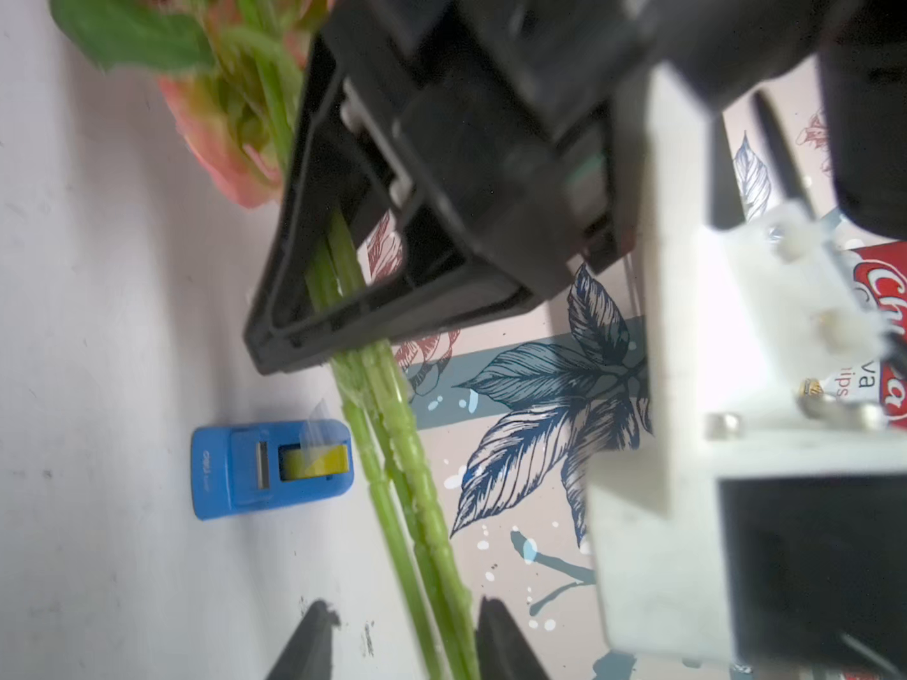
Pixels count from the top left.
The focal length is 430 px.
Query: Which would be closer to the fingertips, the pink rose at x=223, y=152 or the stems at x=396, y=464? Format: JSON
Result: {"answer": "stems"}
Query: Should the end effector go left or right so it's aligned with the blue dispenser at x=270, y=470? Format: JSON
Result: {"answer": "left"}
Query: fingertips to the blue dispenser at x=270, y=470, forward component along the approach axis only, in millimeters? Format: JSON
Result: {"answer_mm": 156}
